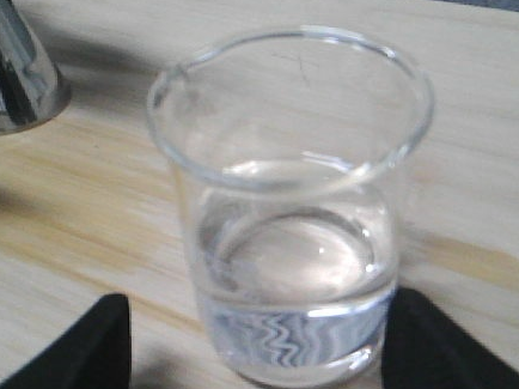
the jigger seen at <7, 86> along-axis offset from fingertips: 9 centimetres
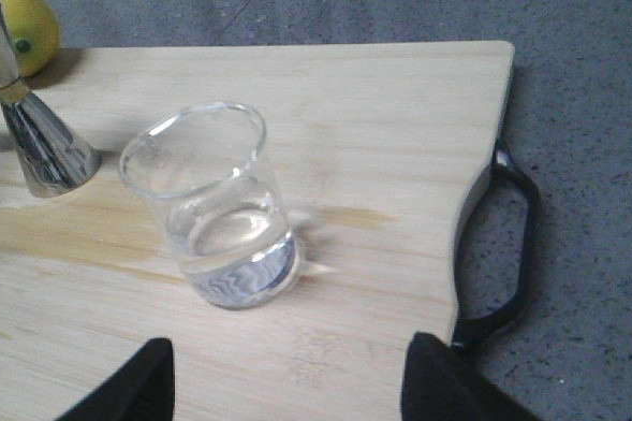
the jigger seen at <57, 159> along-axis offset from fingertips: 16 centimetres
